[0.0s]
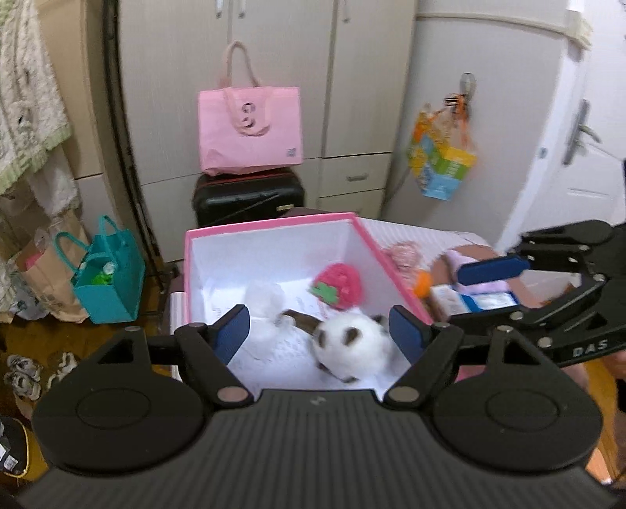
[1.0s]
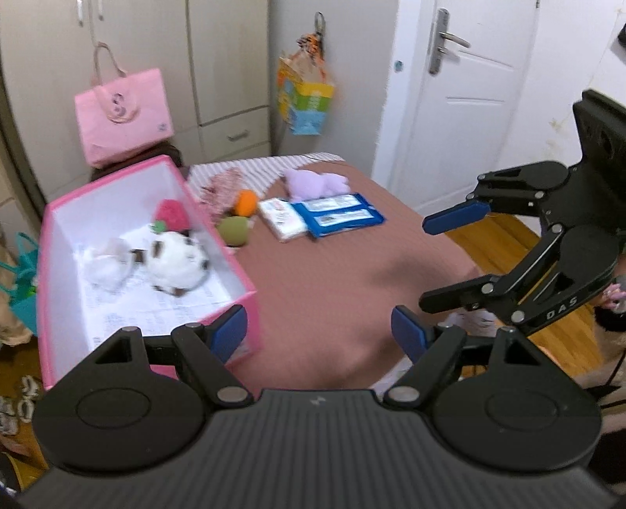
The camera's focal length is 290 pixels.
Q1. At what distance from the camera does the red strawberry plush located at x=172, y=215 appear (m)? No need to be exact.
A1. 0.38 m

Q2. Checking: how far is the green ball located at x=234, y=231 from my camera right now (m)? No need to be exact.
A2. 0.38 m

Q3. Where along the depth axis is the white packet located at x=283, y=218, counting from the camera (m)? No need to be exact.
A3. 0.42 m

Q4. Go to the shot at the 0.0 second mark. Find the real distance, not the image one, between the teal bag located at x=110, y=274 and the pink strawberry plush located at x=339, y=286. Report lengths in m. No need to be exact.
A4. 0.82 m

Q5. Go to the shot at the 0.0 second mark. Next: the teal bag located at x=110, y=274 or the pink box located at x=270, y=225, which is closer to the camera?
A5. the pink box

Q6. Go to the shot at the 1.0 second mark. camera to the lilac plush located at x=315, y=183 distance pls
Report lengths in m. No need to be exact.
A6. 0.47 m

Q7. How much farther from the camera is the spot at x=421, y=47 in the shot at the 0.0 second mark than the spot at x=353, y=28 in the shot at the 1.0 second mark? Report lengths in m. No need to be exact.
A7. 0.23 m

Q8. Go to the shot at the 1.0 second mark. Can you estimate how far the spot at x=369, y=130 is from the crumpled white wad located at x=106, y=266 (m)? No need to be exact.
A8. 0.77 m

